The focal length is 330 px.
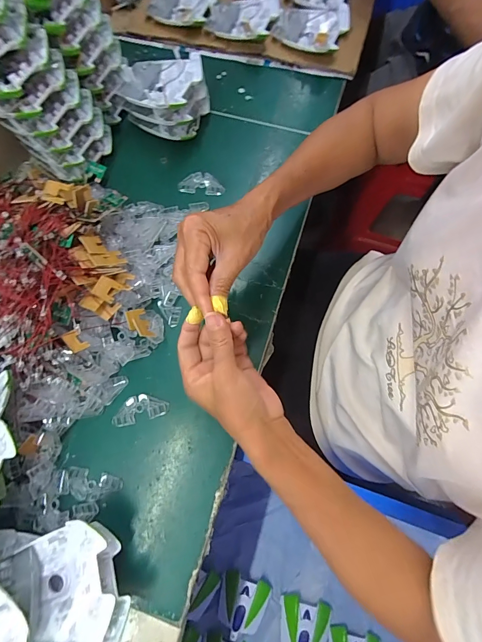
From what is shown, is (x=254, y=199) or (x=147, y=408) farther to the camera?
(x=147, y=408)

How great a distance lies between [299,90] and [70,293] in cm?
46.4

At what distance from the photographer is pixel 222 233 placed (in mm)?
294

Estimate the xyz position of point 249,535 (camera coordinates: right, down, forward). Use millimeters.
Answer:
(17, 445, 694)

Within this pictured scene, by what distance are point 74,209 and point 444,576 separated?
0.50m

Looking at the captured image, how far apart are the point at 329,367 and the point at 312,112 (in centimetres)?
38.9

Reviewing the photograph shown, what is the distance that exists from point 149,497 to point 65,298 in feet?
0.79

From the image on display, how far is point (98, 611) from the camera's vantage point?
0.30 meters

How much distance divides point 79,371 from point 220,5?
0.61 meters

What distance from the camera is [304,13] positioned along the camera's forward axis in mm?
546

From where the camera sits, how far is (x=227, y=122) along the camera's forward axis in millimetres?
512

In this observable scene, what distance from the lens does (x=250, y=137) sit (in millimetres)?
506

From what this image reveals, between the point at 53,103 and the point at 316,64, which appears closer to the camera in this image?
the point at 53,103

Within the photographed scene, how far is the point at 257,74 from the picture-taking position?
1.774 ft

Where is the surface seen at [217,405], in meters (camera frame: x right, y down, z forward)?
(-0.021, 0.074, 0.292)

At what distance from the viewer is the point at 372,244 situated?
3.419 ft

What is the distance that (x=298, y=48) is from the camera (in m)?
0.53

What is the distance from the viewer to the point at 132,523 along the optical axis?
363mm

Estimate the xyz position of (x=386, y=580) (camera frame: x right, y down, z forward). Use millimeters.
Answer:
(121, 216, 277)

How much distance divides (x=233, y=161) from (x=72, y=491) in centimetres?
47.4

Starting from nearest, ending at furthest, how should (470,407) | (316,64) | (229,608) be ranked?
(470,407)
(316,64)
(229,608)

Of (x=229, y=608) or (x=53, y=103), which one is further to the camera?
(x=229, y=608)

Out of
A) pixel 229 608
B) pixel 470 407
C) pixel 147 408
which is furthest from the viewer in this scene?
pixel 229 608
